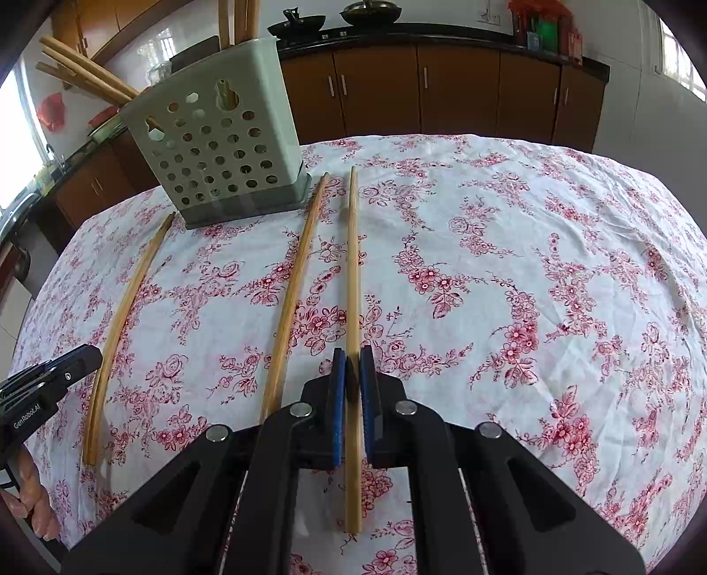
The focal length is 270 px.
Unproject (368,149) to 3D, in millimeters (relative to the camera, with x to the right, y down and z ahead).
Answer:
(17, -152, 273)

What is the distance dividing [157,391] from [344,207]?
0.191 metres

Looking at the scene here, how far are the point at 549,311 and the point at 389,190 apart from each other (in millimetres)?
155

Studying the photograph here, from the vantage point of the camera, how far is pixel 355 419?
0.363ft

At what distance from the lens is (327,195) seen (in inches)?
8.83

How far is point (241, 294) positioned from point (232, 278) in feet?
0.063

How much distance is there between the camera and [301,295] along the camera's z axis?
0.525 feet

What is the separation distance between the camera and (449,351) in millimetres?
126

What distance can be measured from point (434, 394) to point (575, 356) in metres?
0.085

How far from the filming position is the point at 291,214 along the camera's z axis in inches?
8.45

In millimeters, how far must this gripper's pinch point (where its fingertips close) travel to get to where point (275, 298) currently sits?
65

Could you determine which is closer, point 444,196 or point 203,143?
point 203,143

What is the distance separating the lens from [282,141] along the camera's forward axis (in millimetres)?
174

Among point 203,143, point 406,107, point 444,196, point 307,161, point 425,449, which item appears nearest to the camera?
point 425,449

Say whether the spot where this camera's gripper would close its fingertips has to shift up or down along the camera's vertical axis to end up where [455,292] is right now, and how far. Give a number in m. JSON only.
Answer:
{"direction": "up", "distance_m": 0.034}

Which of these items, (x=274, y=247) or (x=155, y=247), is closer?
(x=274, y=247)

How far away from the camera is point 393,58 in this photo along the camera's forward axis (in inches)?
34.76

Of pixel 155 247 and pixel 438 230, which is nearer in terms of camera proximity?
pixel 438 230

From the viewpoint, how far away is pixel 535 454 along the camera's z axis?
0.281ft

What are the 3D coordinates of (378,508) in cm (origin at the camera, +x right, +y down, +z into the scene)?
(1.1, 9.2, 8.6)

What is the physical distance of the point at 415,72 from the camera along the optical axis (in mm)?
931

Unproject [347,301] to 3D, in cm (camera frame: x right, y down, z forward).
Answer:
(-0.3, 0.8, 15.1)

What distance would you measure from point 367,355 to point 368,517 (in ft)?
0.238

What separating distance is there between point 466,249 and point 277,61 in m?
0.197

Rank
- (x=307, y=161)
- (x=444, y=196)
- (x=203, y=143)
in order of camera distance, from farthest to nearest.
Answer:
(x=307, y=161) > (x=444, y=196) > (x=203, y=143)

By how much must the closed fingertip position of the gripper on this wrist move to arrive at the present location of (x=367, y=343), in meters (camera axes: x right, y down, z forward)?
(0.006, -0.009, 0.006)

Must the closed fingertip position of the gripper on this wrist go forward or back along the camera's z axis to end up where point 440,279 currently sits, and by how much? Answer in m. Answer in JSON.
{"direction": "forward", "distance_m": 0.025}
